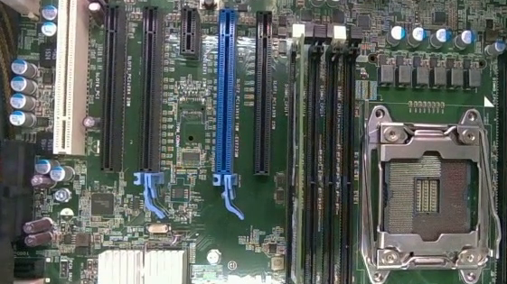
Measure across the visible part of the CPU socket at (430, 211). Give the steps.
Real size ~ 8.4 cm
Edge pixels: (430, 124), (430, 269)
Apparent size = 269 - 124 = 145 px
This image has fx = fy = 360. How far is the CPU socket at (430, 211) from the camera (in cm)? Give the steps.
Depth = focal length * real size / apparent size = 360 * 8.4 / 145 = 20.9 cm
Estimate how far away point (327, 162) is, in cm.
20.5
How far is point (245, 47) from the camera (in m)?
0.205
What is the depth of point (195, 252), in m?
0.200
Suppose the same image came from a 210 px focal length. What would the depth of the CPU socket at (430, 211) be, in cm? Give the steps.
Depth = focal length * real size / apparent size = 210 * 8.4 / 145 = 12.2 cm
